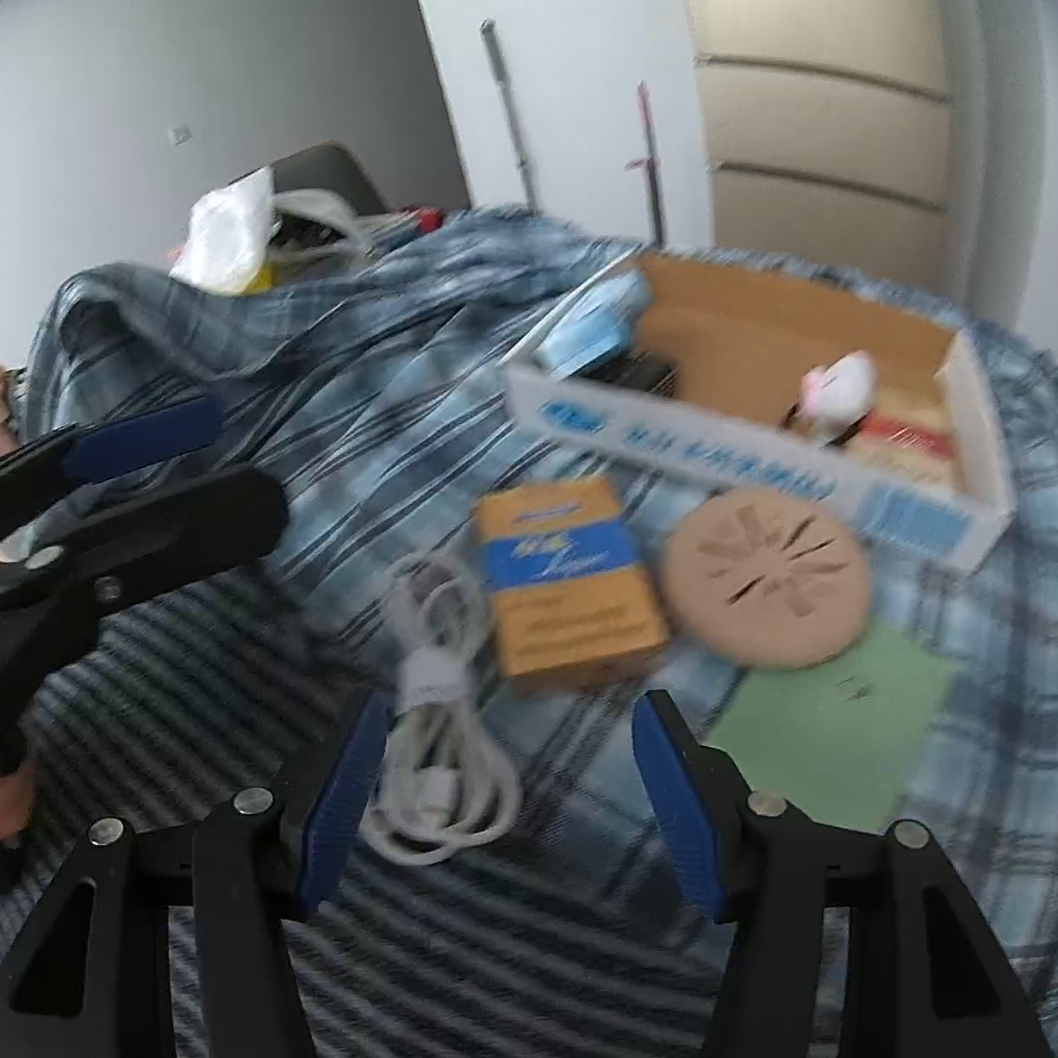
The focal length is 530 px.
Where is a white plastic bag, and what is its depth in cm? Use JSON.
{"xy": [229, 228], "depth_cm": 36.8}
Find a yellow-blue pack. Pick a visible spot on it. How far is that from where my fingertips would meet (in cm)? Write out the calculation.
Where the fingertips would meet: at (508, 708), depth ≈ 12.9 cm
Yellow-blue pack: at (565, 581), depth ≈ 18.5 cm
Ahead = object depth − fingertip depth = 18.5 − 12.9 = 5.6 cm
Right of the fingertips ≈ 2.1 cm
Down from the fingertips ≈ -3.0 cm
Distance = √(ahead² + right² + down²) = √(5.6² + 2.1² + (-3.0)²) = 6.7 cm
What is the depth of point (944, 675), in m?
0.14
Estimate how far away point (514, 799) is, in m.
0.14
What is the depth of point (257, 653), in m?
0.17
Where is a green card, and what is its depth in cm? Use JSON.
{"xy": [840, 720], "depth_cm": 14.4}
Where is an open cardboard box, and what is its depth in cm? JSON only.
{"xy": [927, 518], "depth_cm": 16.2}
